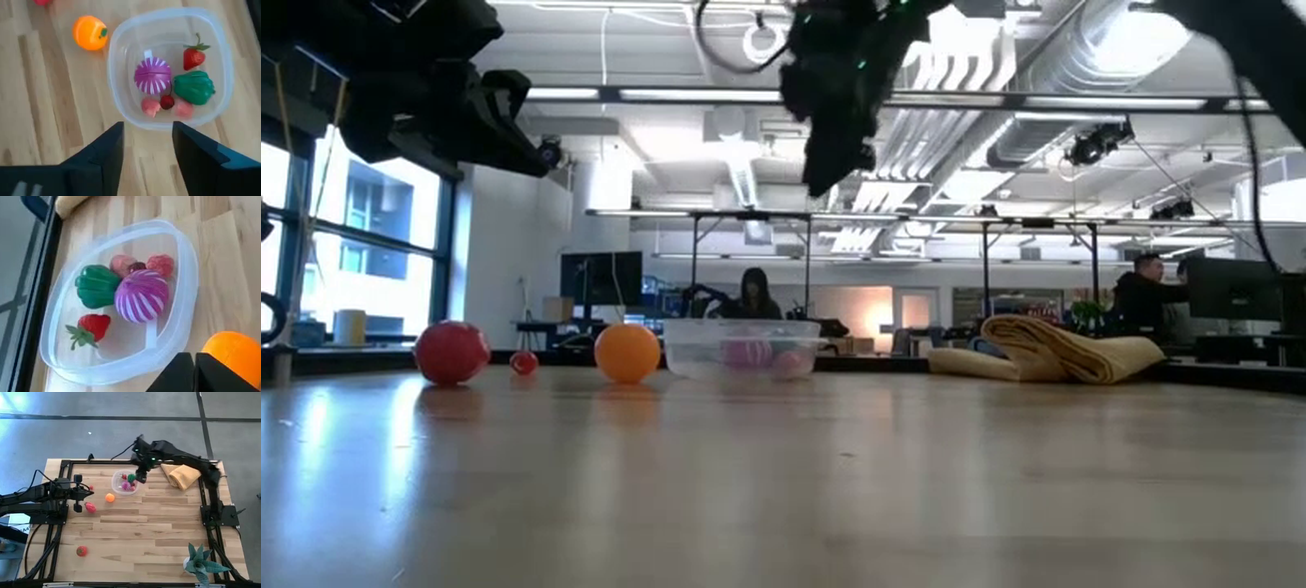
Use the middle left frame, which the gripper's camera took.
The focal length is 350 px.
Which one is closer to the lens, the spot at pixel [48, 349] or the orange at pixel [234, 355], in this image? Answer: orange at pixel [234, 355]
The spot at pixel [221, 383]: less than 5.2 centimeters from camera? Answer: no
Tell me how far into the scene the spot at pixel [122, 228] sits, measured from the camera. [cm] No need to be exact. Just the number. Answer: 46
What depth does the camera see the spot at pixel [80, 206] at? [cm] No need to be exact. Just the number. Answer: 57
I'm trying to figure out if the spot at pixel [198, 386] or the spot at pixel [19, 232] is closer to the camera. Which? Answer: spot at pixel [198, 386]
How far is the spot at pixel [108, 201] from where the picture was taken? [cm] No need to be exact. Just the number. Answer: 52
